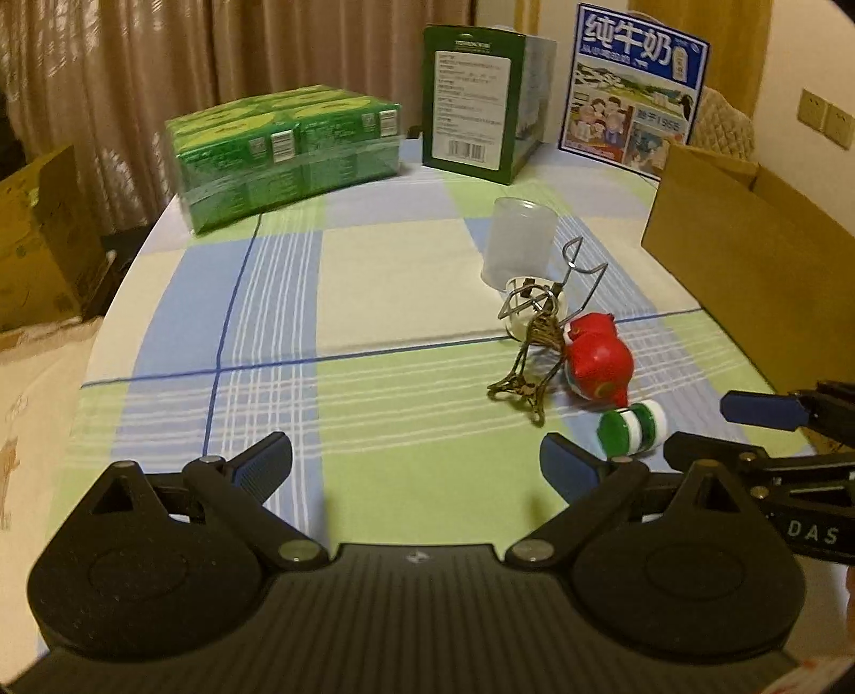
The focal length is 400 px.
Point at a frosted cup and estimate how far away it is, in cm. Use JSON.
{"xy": [523, 227], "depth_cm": 28.4}
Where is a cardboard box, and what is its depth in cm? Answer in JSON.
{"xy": [488, 80], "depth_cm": 39.9}
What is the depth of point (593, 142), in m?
0.587
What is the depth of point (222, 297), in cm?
30.9
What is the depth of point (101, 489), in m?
0.065
